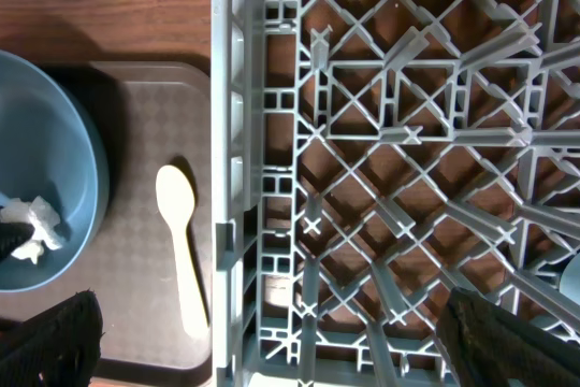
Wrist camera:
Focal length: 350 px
Which half of the photo would you search to find the white tissue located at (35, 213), right or left?
left
Which way, right or left, should a helper shove the white tissue, as seen by the camera, so the gap between it and the gripper shrinks?
right
